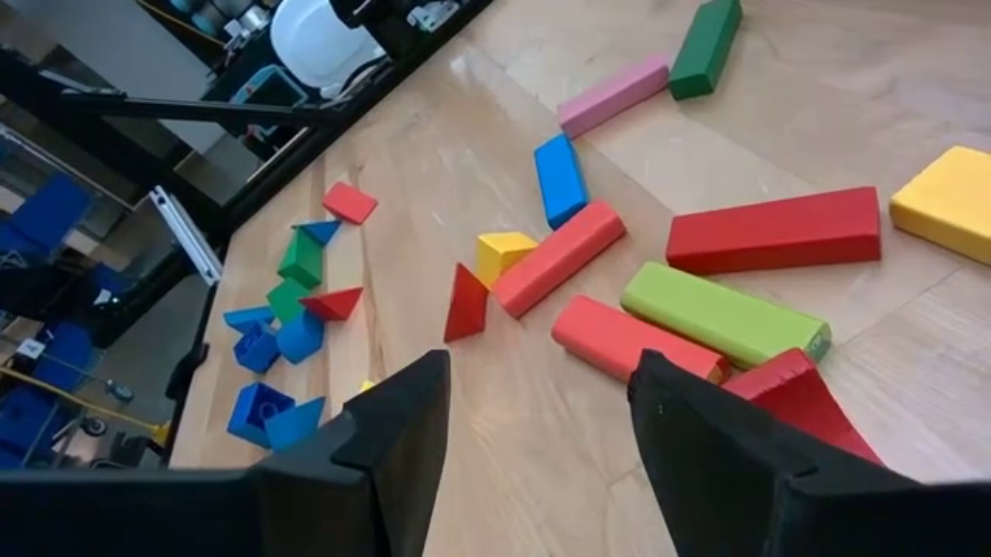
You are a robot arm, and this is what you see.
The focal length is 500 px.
The red bar block at pixel x=816, y=229 is at a depth of 18.9 centimetres.
Pointing the fingers straight at the red bar block at pixel x=816, y=229 calls for a shift of 11.0 centimetres right and 0.8 centimetres up.
With respect to the gripper tips, the lateral displacement of the green block at pixel x=737, y=324 is 7.8 centimetres right.
